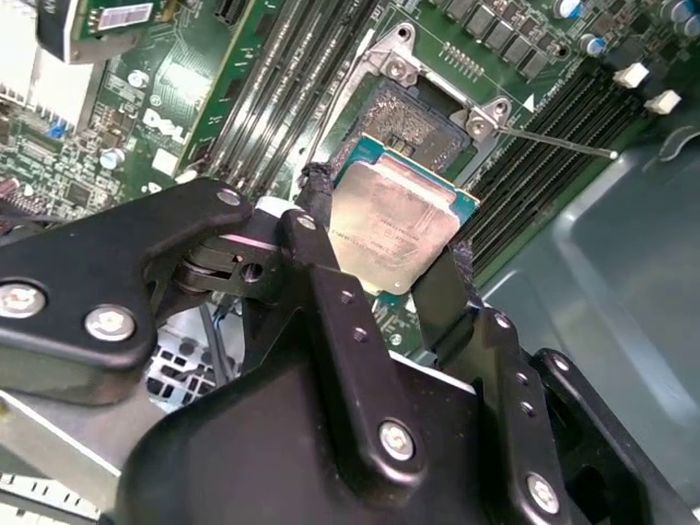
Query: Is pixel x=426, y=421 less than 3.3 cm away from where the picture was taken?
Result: Nope.
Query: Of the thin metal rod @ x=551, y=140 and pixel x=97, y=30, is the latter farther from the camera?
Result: Nope.
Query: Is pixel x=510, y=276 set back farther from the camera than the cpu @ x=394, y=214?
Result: Yep.
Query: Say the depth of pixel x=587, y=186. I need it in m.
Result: 0.219 m.
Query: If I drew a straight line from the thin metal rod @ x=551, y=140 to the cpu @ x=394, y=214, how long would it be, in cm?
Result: 10.9 cm.
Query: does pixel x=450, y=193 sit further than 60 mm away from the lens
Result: Yep.
